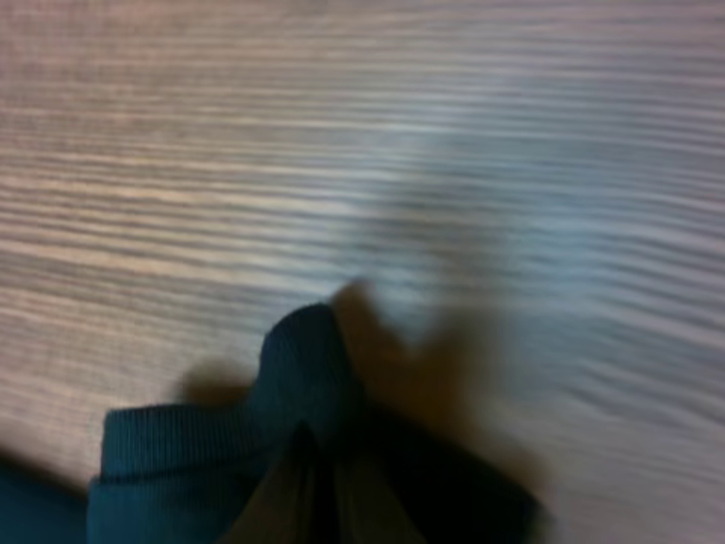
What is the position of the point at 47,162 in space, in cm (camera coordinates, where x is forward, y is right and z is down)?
(14.7, -10.0, -3.5)

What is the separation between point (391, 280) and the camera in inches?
5.15

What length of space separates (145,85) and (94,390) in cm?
9.4

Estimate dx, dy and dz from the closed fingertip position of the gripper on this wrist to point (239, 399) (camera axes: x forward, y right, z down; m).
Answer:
(0.038, -0.026, 0.001)

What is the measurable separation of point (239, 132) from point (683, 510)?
0.147 meters

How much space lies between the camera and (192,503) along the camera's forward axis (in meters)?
0.113

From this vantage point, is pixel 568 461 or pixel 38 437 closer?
pixel 568 461

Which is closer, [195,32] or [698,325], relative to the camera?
[698,325]

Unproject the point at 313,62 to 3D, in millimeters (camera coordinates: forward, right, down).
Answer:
(135, -14, -58)

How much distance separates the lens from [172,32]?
0.141 metres

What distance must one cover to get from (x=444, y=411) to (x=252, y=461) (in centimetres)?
5.0

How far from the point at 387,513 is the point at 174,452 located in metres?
0.075

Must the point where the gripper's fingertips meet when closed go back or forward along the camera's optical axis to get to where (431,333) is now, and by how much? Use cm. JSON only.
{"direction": "forward", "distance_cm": 3.5}

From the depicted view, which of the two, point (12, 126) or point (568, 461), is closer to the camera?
point (568, 461)

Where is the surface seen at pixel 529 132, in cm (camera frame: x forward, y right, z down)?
(12.6, 4.2, -3.5)

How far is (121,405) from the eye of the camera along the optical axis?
14.2 cm

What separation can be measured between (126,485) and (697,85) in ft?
0.546

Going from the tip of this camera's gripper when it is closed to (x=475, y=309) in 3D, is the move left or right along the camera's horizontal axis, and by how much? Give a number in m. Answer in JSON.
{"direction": "right", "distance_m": 0.036}

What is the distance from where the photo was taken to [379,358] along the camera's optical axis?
0.430 feet

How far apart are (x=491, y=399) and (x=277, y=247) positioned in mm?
69

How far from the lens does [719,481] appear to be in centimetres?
11.9

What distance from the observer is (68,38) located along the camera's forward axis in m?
0.147

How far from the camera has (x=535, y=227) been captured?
0.126 meters

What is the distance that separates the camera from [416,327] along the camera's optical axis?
130mm

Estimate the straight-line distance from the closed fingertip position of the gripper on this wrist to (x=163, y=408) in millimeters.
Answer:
48
